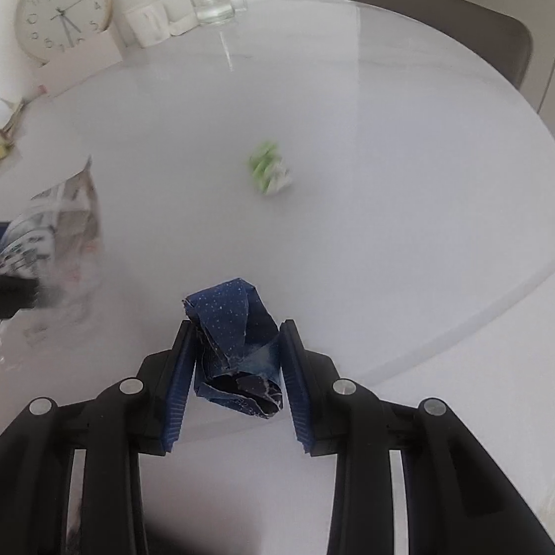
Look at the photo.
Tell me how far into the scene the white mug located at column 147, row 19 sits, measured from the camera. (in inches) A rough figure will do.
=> 19 in
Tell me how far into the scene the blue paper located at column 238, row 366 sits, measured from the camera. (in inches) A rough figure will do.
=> 4 in
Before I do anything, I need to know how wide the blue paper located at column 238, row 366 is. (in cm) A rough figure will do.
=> 3 cm
